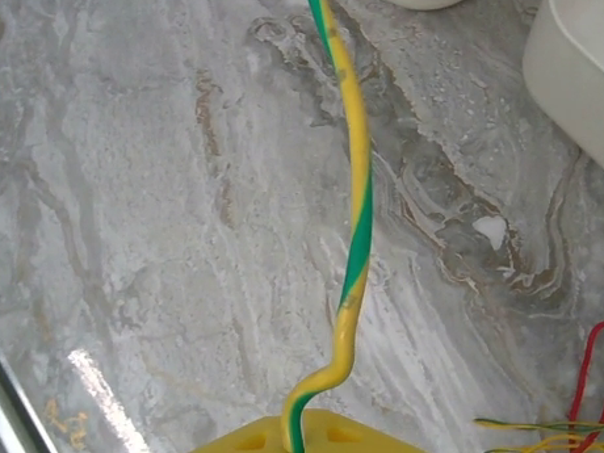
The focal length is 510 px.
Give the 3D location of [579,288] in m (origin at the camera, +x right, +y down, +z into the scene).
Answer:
(0.163, 0.036, 0.302)

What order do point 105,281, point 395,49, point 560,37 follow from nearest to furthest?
point 560,37, point 105,281, point 395,49

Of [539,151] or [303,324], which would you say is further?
[539,151]

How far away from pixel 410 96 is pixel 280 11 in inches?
4.68

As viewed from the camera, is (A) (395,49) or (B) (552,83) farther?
(A) (395,49)

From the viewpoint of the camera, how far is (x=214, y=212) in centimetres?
33.7

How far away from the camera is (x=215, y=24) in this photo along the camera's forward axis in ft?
1.266

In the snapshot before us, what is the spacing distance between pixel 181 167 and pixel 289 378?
158 millimetres

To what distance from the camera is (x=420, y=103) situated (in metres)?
0.350

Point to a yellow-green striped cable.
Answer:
(359, 193)

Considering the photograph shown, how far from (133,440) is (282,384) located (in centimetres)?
9.5

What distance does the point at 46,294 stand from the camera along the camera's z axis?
32.9 centimetres

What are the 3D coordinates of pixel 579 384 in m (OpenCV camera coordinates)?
(0.154, 0.088, 0.284)

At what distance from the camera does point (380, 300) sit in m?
0.310

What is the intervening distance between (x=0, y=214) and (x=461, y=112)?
32.3 cm

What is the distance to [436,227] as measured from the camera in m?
0.321

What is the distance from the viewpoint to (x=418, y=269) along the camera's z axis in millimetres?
314

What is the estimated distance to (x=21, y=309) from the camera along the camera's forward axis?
328 millimetres
